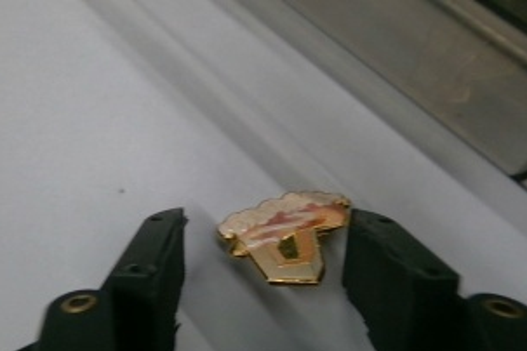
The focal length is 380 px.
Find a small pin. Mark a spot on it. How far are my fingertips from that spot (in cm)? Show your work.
Where the fingertips would meet: pixel (257, 230), depth ≈ 11.2 cm
Small pin: pixel (270, 231), depth ≈ 10.7 cm
Forward = object depth − fingertip depth = 10.7 − 11.2 = -0.5 cm
Right of the fingertips ≈ 0.3 cm
Down from the fingertips ≈ 0.0 cm
Distance = √(forward² + right² + down²) = √((-0.5)² + 0.3² + 0.0²) = 0.6 cm
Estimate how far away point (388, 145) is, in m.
0.12
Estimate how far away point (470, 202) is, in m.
0.11
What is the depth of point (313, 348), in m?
0.10
